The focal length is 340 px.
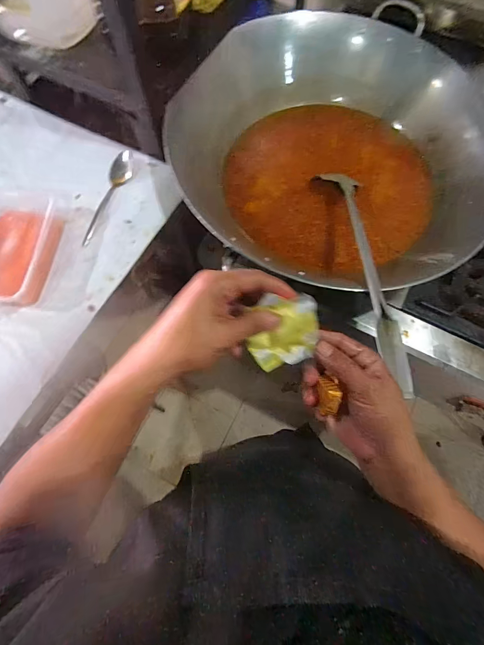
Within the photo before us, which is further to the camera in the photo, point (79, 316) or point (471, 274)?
point (471, 274)

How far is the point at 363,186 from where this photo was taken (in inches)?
24.99

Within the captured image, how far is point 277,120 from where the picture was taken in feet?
2.225

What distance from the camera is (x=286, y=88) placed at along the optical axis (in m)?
0.588

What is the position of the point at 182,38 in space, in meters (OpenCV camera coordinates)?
(-0.091, -0.438, 0.510)

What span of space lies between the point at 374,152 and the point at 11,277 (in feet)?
2.266

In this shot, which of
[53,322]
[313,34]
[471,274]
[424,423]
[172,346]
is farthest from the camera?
[424,423]

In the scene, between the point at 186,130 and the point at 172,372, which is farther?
the point at 186,130

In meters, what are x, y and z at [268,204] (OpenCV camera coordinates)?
(0.051, -0.232, 0.650)

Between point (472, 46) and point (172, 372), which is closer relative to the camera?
point (172, 372)

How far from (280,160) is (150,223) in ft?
0.994

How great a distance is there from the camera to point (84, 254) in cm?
51.3

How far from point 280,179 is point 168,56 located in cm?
27.1

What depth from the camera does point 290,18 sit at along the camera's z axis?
528mm

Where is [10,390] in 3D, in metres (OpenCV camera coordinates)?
(-0.311, 0.091, 0.455)

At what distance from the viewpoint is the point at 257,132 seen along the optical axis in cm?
66.8

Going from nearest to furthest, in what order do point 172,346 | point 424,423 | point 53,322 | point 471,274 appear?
point 172,346 → point 53,322 → point 471,274 → point 424,423

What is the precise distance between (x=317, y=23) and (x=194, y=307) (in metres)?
0.559

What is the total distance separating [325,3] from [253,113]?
1.546ft

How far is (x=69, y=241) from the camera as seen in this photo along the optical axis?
51.8cm

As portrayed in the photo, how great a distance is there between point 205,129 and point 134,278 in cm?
31.5

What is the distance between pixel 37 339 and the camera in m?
0.474

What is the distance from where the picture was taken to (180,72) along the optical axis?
0.536 m
